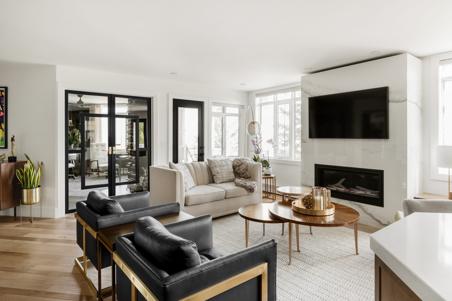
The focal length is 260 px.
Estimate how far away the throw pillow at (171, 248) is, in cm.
125.6
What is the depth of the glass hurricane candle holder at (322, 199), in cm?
265.4
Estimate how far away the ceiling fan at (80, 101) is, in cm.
440.6
